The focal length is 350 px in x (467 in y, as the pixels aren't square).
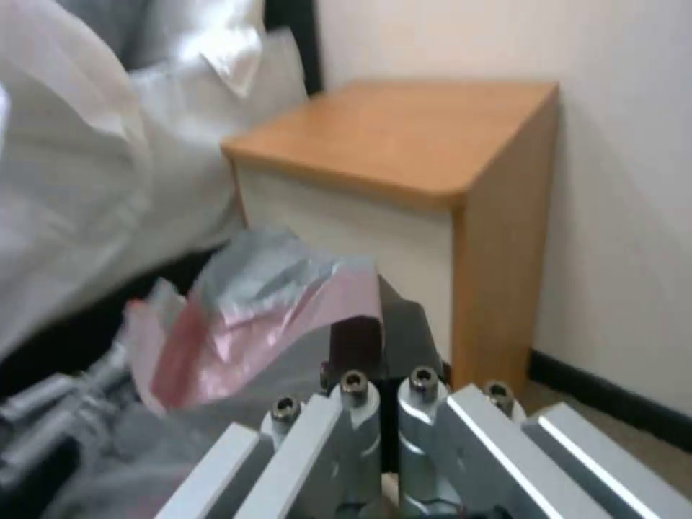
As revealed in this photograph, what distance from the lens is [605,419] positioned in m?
0.624

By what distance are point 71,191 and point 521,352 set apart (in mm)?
693

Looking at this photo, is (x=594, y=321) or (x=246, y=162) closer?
(x=246, y=162)

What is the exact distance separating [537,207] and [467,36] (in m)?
0.232

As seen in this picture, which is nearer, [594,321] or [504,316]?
[504,316]

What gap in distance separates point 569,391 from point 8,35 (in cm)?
87.1

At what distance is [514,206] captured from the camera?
1.378ft

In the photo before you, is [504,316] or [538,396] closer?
[504,316]

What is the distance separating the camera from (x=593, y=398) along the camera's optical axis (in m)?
0.638

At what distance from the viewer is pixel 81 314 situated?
44.7 centimetres

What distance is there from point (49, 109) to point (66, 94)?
0.023m

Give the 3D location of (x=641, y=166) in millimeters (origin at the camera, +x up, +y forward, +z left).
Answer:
(94, 475, -398)

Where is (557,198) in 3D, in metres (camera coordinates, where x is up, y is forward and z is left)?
(0.072, 0.560, -0.334)

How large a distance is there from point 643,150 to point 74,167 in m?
0.715

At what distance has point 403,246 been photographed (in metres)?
0.370

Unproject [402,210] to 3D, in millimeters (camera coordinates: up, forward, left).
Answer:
(36, 348, -53)

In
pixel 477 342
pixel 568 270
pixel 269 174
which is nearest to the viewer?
pixel 477 342

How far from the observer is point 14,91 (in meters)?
0.323

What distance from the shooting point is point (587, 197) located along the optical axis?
531mm

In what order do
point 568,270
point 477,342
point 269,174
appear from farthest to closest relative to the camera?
point 568,270 → point 269,174 → point 477,342

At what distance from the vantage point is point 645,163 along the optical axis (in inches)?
18.59

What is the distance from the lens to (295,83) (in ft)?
2.318

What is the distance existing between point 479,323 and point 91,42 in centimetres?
48.4
